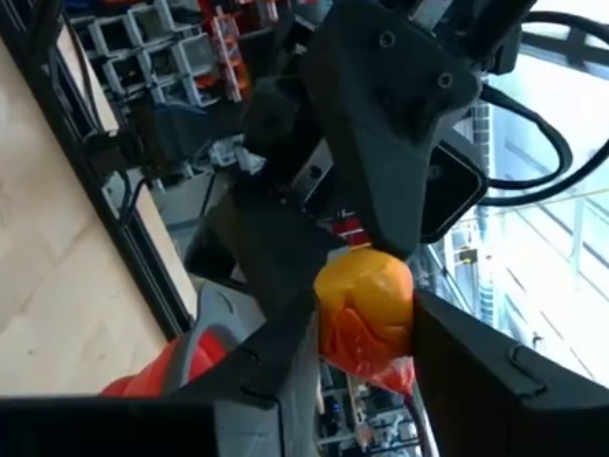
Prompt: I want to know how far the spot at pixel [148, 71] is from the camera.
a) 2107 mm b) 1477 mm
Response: a)

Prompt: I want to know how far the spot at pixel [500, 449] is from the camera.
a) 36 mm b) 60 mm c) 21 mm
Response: b)

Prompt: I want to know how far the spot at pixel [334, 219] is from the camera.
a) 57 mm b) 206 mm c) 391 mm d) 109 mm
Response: b)

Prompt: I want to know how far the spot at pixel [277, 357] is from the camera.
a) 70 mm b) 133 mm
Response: a)

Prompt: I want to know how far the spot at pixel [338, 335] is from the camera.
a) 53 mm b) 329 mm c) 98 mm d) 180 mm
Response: c)

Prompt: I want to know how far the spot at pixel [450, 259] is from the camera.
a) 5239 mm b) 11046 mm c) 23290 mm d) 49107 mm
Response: a)

